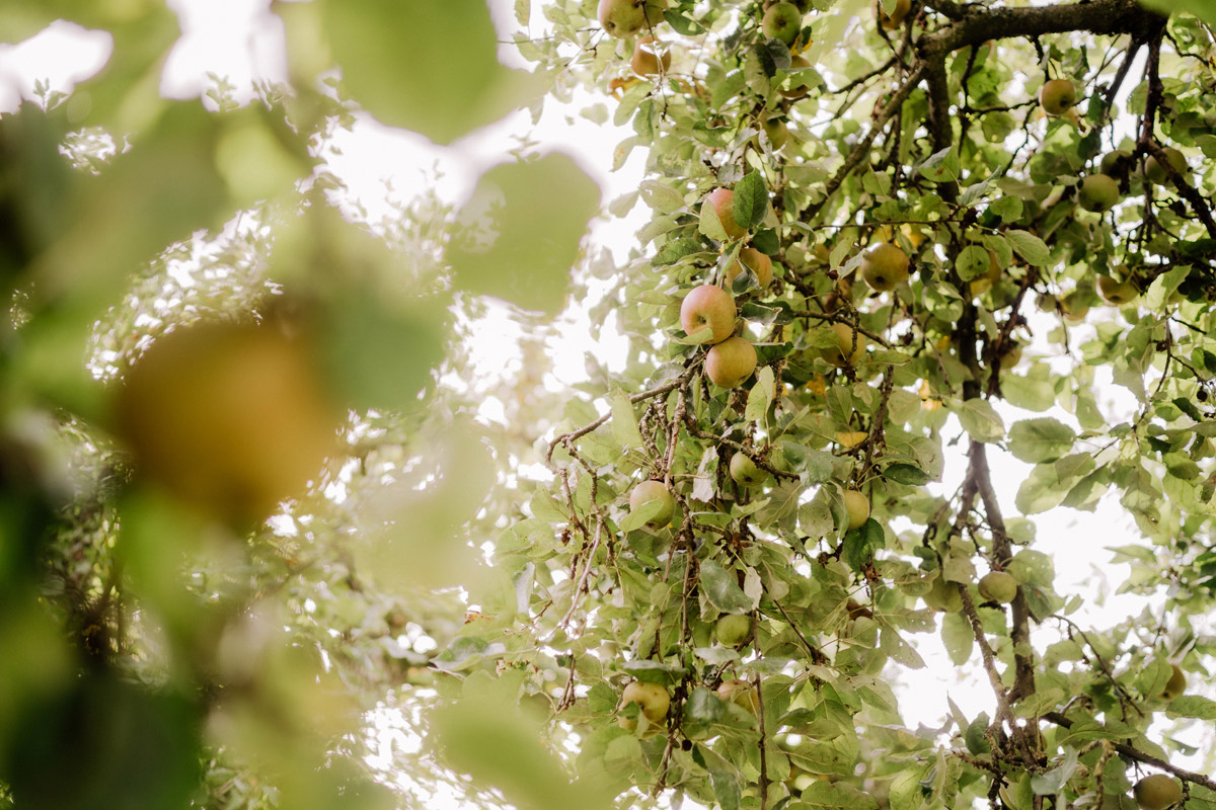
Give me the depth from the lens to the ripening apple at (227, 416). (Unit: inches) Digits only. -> 10.9
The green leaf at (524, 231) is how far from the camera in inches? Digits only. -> 11.5
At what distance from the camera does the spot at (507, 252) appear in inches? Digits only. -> 11.6
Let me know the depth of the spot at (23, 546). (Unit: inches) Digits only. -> 11.4
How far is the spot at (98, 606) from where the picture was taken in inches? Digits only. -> 11.5
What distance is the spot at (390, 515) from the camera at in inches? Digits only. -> 12.5
